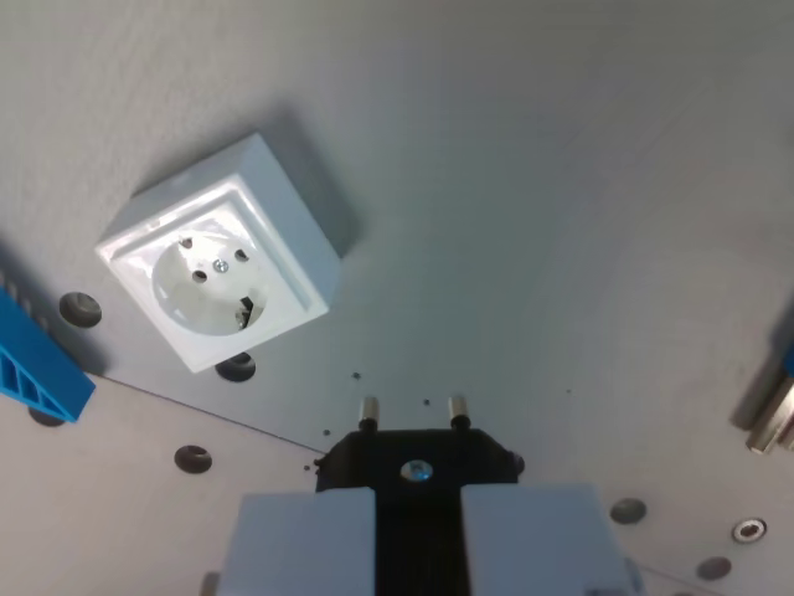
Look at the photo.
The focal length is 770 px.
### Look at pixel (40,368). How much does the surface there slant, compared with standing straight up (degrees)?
4

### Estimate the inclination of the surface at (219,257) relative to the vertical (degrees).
82

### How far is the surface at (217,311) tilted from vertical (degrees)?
22

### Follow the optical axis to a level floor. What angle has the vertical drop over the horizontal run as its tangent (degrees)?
62

